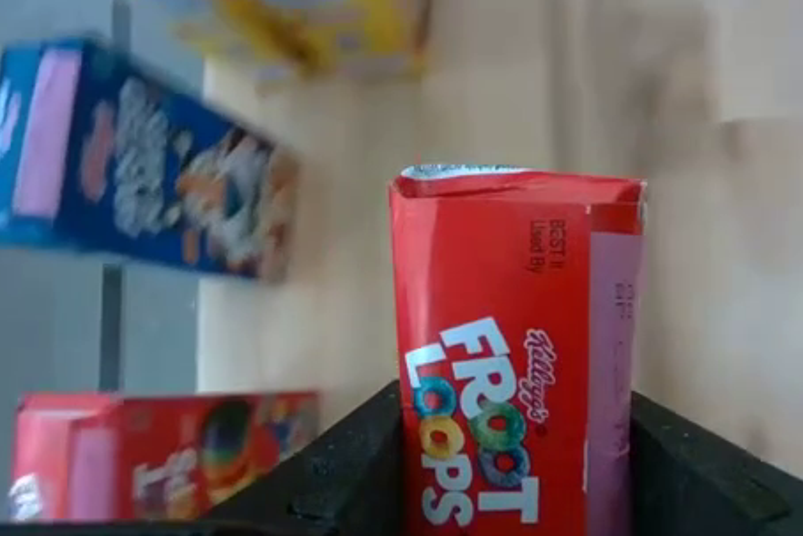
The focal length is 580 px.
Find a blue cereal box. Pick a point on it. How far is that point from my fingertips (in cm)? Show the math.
Where the fingertips would meet: at (507, 404), depth ~ 11.0 cm
Blue cereal box: at (128, 176), depth ~ 20.7 cm
Forward = object depth - fingertip depth = 20.7 - 11.0 = 9.7 cm
Right of the fingertips ~ -12.9 cm
Down from the fingertips ~ -6.6 cm
Straight-line distance = sqrt(forward**2 + right**2 + down**2) = sqrt(9.7**2 + (-12.9)**2 + (-6.6)**2) = 17.4 cm
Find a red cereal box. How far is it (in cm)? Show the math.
Pixel: (517, 239)
Opposite edges: (402, 389), (628, 392)
Size in pixels = sqrt((628 - 402)**2 + (392 - 389)**2) = 226 px
Physical size ~ 3.3 cm
Distance from the camera = focal length * physical size / size in pixels = 580 * 3.3 / 226 = 8.5 cm
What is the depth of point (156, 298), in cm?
145.2
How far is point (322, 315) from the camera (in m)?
0.29
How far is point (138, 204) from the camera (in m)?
0.21
